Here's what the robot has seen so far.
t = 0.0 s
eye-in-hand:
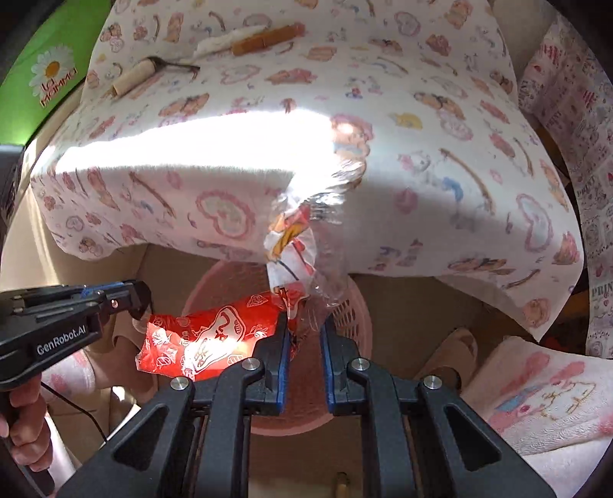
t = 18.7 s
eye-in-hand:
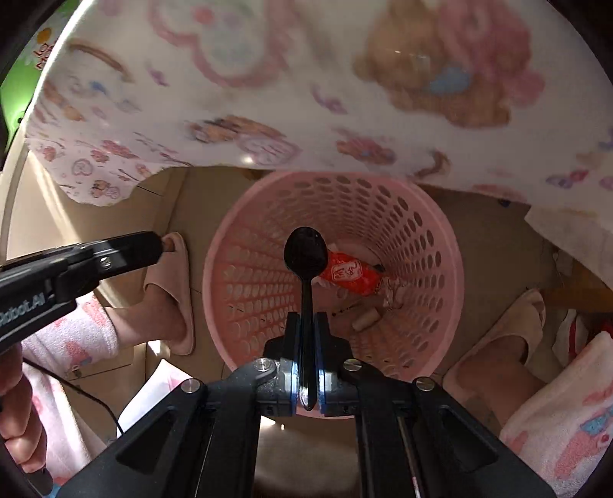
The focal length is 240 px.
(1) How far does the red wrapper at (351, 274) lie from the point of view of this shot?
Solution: approx. 377 mm
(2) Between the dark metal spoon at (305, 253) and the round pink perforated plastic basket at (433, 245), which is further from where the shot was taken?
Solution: the round pink perforated plastic basket
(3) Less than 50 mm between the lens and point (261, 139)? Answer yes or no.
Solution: no
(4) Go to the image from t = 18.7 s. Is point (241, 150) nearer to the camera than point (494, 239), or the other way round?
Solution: point (241, 150)
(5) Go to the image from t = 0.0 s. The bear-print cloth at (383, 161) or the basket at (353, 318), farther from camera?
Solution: the basket
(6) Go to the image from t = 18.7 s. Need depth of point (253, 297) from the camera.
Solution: approx. 290 mm
